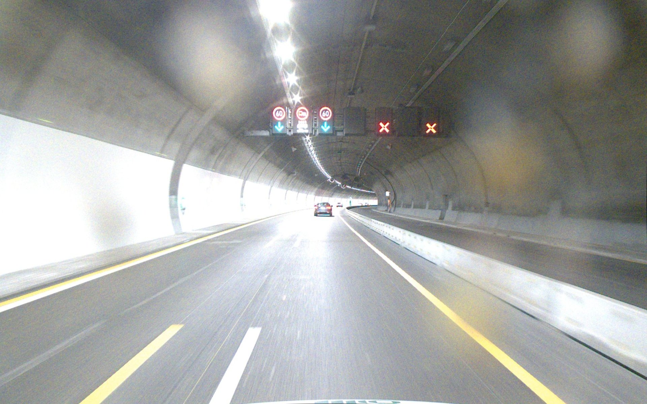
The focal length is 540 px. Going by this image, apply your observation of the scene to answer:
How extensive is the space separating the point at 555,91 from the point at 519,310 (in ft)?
48.2

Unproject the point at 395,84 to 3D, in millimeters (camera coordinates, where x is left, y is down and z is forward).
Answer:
(-3810, -6257, 31235)

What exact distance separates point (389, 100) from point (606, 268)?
957 inches

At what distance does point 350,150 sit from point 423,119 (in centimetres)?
4297

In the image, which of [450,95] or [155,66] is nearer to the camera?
[155,66]

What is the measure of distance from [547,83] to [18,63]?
1722cm

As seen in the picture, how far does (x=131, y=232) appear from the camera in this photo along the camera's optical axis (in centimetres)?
1802

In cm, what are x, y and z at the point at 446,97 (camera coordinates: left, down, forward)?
(-640, -523, 2955)

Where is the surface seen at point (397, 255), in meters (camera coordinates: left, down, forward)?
(-1.93, 1.53, 15.31)

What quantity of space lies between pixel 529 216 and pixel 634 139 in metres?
9.49

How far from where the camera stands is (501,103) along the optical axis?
82.0 feet

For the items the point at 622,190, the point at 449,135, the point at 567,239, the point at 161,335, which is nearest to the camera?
the point at 161,335

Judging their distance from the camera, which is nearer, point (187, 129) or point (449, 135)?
point (187, 129)

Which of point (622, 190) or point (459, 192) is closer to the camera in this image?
point (622, 190)

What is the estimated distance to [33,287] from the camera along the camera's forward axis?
917 cm

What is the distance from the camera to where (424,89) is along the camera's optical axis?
2989 centimetres

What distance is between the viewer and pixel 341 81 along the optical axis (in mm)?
31450

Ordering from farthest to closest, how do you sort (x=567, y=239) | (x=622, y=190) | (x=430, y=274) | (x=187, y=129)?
(x=187, y=129) → (x=567, y=239) → (x=622, y=190) → (x=430, y=274)

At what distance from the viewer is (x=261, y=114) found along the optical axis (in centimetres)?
3189

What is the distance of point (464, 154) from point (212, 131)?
1773 centimetres

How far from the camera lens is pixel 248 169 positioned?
4303 centimetres

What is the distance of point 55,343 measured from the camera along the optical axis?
581 cm

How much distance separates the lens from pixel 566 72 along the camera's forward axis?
18648 millimetres
